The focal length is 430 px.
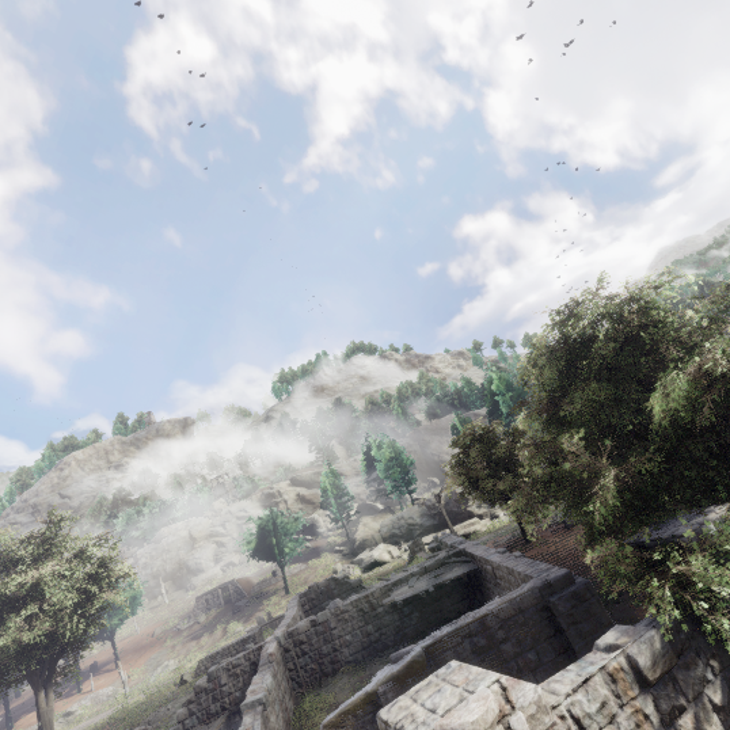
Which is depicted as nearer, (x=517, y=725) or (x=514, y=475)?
(x=517, y=725)

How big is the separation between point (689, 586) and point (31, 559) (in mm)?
27981

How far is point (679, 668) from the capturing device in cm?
593

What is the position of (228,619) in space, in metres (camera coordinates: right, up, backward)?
(-14.58, -27.68, -47.46)

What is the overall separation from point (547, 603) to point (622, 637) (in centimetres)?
583

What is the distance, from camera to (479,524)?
139 ft

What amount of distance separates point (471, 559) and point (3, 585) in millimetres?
20733

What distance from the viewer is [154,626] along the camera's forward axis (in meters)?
59.2

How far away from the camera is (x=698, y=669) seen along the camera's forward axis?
19.6 feet

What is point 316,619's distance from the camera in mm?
19557

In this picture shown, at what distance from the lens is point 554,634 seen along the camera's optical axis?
11.3 m

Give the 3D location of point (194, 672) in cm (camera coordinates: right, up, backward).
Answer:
(-1006, -1842, -2627)

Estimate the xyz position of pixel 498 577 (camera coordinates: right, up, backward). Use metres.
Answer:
(5.07, -8.09, -16.35)

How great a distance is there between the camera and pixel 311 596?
28.8 metres

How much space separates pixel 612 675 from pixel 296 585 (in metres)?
45.2

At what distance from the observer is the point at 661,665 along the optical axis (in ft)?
18.9

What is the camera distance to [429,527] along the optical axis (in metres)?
46.7

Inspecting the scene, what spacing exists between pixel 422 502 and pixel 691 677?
45584 mm

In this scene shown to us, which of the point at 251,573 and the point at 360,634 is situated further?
the point at 251,573

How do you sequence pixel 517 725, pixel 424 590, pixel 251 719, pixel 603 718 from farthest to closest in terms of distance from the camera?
1. pixel 424 590
2. pixel 251 719
3. pixel 603 718
4. pixel 517 725

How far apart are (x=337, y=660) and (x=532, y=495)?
1396 cm

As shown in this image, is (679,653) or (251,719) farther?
(251,719)

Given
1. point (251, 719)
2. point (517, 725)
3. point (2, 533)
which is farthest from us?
point (2, 533)
